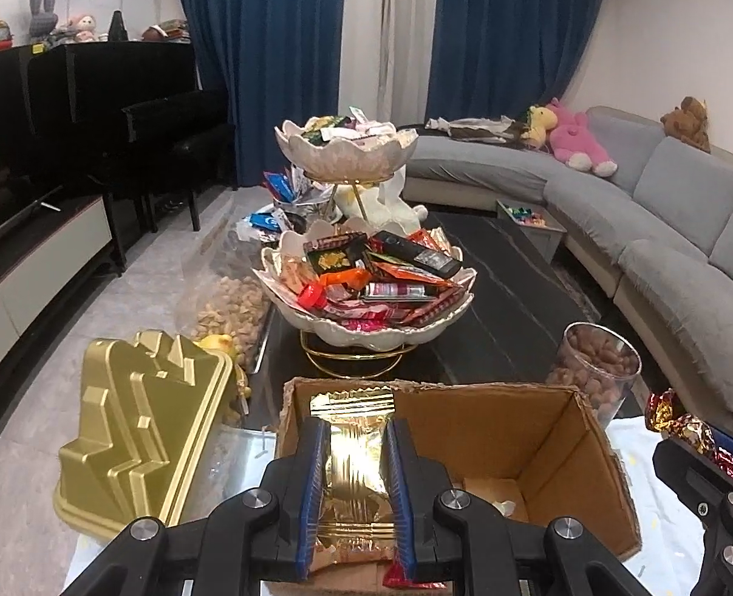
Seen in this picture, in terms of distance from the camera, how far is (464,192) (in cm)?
175.5

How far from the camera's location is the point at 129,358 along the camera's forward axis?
0.229m

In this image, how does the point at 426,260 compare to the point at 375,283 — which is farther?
the point at 426,260

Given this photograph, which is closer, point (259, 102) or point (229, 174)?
point (259, 102)

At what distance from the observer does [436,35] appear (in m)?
1.968

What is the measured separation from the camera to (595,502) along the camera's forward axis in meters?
0.209

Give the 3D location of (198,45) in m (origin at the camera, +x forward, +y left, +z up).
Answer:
(1.945, 1.113, 1.770)

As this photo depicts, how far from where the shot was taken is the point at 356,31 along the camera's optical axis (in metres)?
1.898

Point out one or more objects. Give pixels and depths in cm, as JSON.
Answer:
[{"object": "gold foil snack packet", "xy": [357, 468], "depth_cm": 10.6}, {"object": "open cardboard box", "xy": [541, 424], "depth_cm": 28.3}, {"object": "gold moulded tray", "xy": [140, 424], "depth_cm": 22.0}, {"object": "two-tier white petal-shaped snack stand", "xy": [359, 286], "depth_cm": 43.5}]

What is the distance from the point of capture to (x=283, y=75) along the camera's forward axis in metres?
2.008

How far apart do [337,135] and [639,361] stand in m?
0.435

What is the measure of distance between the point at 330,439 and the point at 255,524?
0.049 m

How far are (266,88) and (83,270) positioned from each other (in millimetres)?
1573

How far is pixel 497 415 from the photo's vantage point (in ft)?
0.899

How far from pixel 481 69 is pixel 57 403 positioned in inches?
109.93

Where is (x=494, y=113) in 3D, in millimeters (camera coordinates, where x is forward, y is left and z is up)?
(2258, -877, 1286)

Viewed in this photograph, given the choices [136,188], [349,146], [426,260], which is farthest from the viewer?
[136,188]

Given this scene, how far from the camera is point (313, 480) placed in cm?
8.3
